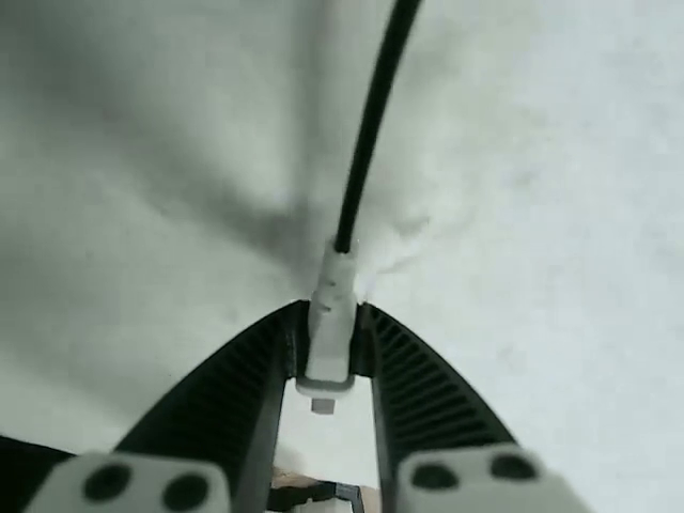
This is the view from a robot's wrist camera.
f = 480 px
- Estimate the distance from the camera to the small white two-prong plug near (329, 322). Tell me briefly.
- The depth is 0.114m.
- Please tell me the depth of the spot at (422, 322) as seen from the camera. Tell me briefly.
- It's 0.134m away.
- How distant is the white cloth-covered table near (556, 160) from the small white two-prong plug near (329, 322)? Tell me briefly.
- Around 0.060m, point to point.
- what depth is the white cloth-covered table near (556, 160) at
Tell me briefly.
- About 0.095m.
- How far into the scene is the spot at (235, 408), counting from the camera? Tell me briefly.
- The camera is 0.092m from the spot at (235, 408).
